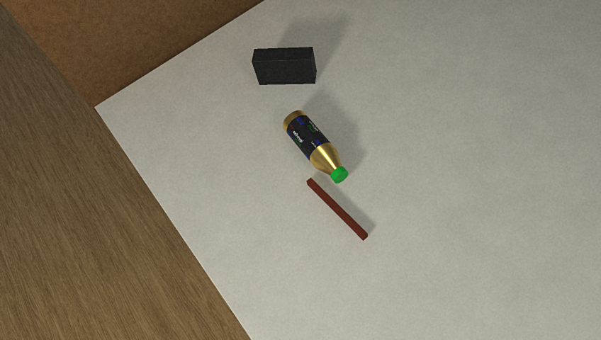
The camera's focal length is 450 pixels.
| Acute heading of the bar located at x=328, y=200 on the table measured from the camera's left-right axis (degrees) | 51° |
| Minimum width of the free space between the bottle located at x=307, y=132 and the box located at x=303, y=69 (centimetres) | 9.8 cm |
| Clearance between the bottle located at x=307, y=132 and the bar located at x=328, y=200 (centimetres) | 1.9 cm |
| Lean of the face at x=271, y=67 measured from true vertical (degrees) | 0° |
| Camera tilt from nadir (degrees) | 32° |
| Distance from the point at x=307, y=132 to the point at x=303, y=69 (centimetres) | 16.1 cm |
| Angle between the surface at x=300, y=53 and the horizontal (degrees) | 0° |
